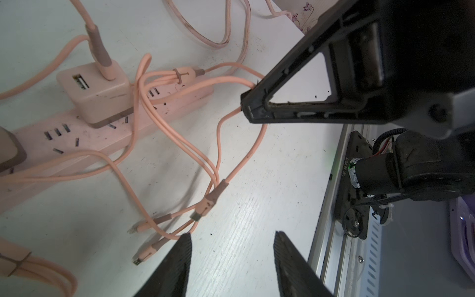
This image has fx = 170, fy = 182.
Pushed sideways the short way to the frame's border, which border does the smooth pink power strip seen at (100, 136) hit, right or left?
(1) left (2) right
1
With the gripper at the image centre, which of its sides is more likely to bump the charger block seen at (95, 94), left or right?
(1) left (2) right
1
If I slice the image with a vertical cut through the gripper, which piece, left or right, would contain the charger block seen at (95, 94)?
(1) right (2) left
2
